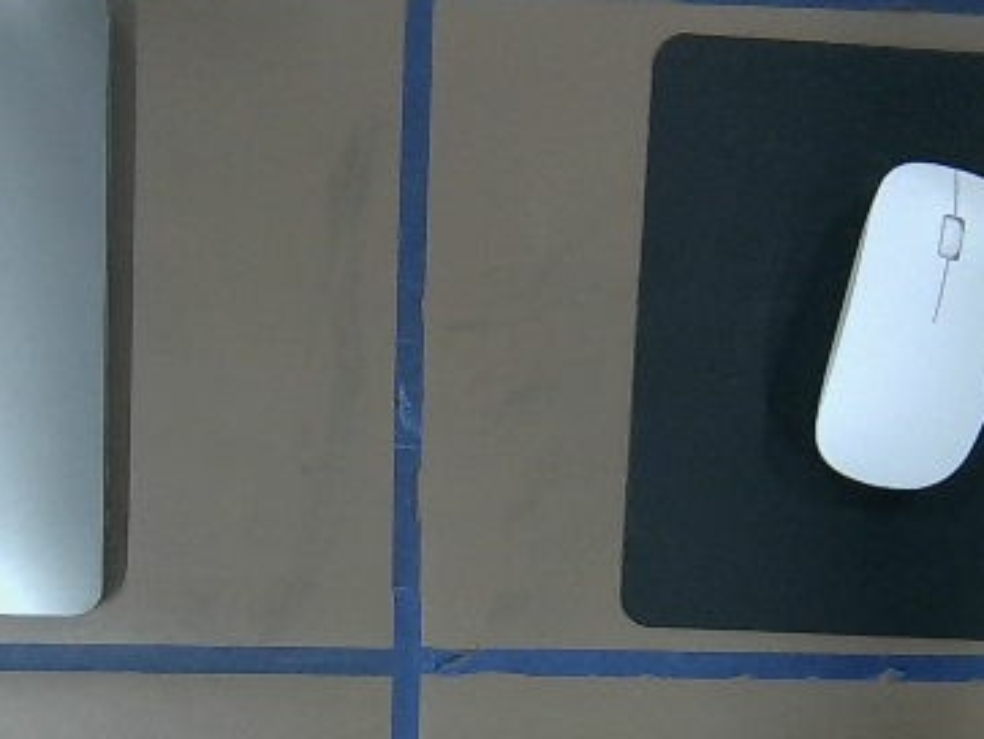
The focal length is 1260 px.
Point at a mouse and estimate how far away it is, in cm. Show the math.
Pixel: (936, 278)
Edges: (882, 488), (966, 173)
Apparent size = sqrt((966 - 882)^2 + (488 - 173)^2) = 326 px
Physical size: about 11.2 cm
Distance = focal length * physical size / apparent size = 1260 * 11.2 / 326 = 43.3 cm
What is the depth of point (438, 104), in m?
0.442
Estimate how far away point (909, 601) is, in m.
0.463
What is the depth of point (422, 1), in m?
0.439
